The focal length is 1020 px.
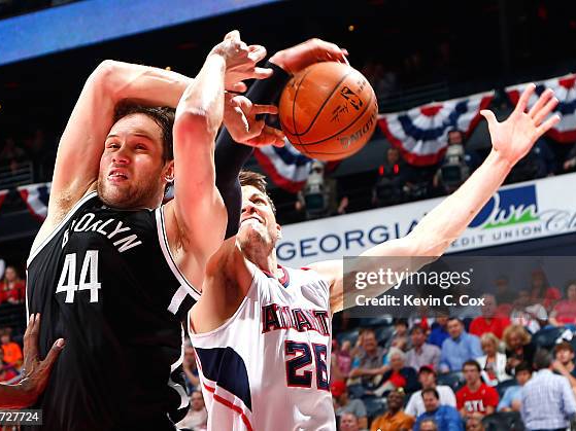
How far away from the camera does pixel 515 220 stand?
11.4m

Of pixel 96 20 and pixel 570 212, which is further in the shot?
pixel 96 20

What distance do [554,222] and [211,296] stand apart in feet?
24.4

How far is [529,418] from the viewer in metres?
7.90

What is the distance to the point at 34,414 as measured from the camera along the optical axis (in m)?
3.35

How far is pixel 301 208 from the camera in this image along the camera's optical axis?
1266 centimetres

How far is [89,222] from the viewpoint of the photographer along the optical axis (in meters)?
3.42

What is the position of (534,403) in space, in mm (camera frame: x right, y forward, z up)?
(1907, 7874, -1460)

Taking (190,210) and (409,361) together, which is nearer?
(190,210)

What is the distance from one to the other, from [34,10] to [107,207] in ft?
44.2

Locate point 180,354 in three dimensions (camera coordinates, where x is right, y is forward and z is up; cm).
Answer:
(-36, 343, -47)

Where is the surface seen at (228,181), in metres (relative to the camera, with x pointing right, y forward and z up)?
(-0.22, 3.72, 0.12)

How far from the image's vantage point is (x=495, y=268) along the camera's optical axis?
1063 centimetres

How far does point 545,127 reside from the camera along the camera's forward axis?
471 centimetres

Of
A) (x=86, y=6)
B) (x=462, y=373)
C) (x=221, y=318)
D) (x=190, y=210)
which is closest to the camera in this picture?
(x=190, y=210)

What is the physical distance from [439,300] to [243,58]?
6554 millimetres

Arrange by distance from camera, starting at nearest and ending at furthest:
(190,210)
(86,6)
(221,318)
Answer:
(190,210), (221,318), (86,6)

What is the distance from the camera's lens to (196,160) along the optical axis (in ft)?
10.6

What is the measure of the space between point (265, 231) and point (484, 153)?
8.50 m

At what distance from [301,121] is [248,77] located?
0.38 m

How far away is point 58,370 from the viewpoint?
3.28 meters

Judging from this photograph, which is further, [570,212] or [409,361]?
[570,212]

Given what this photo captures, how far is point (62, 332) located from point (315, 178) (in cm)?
941
